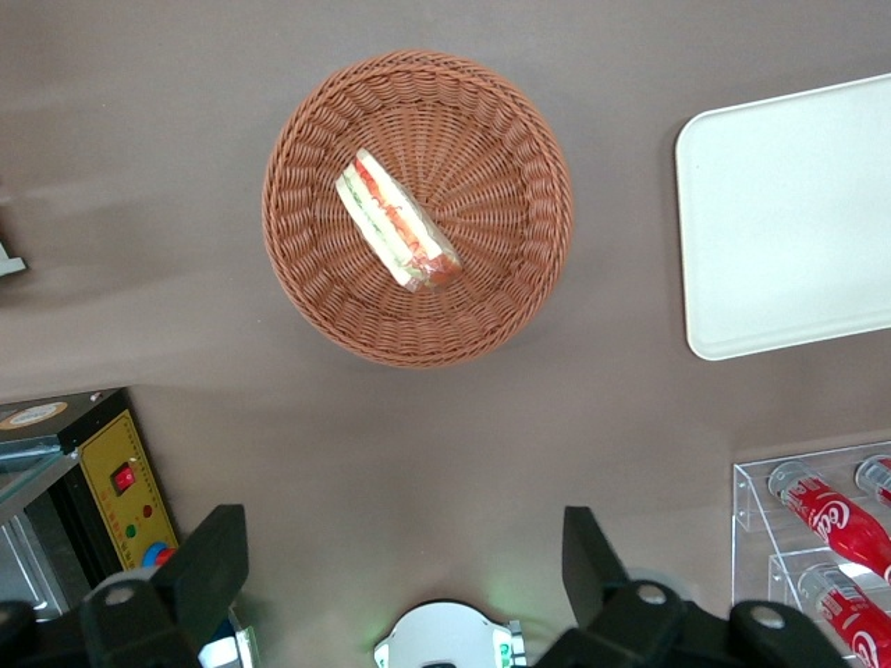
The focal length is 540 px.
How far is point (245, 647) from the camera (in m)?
0.69
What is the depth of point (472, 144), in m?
0.53
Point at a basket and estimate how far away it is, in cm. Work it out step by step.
Pixel: (447, 125)
Edges: (417, 50), (417, 366)
Size in pixels = 366 - 50 = 316 px
True size ≈ 29.2 cm
Distance = focal length · true size / size in pixels = 540 · 29.2 / 316 = 49.9 cm
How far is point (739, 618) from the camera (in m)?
0.10
